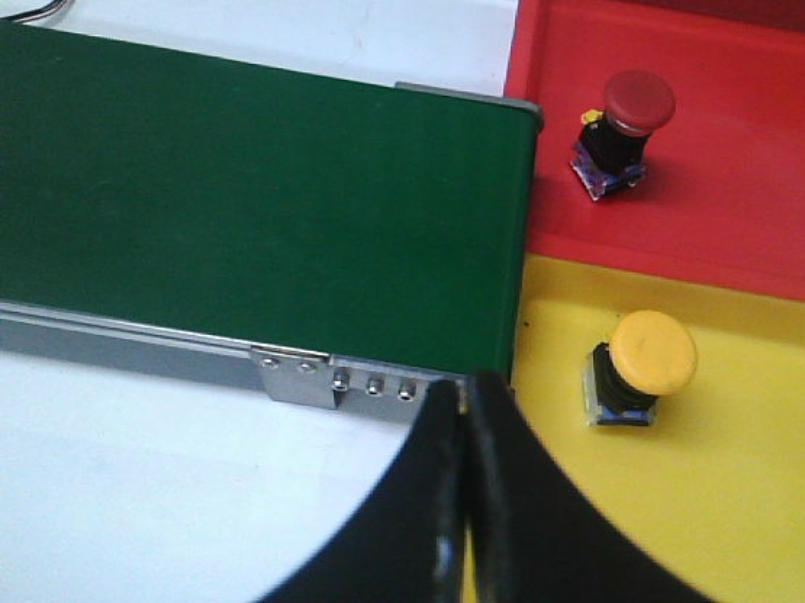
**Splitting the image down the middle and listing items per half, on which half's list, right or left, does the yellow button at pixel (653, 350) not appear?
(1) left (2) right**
1

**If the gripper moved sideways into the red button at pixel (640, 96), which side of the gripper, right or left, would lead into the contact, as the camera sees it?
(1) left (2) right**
2

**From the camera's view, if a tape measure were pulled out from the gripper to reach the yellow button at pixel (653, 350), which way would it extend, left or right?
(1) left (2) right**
2

